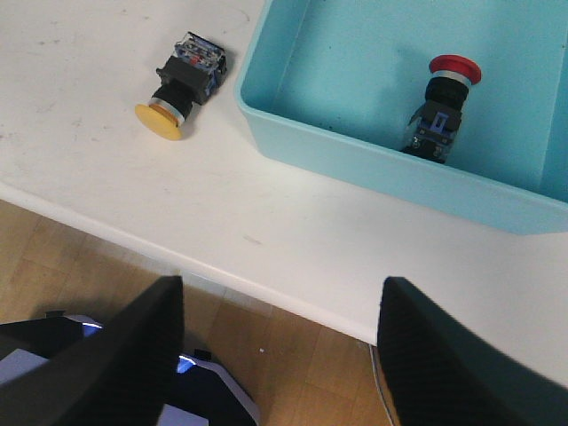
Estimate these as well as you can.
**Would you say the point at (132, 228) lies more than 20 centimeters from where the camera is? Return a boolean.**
true

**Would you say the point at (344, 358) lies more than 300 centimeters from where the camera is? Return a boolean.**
false

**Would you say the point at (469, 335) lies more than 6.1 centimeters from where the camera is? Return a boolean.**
true

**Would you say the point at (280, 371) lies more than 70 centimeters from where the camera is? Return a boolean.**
true

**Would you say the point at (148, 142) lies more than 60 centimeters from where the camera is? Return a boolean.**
false

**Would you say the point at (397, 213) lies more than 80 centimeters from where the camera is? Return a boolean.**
false

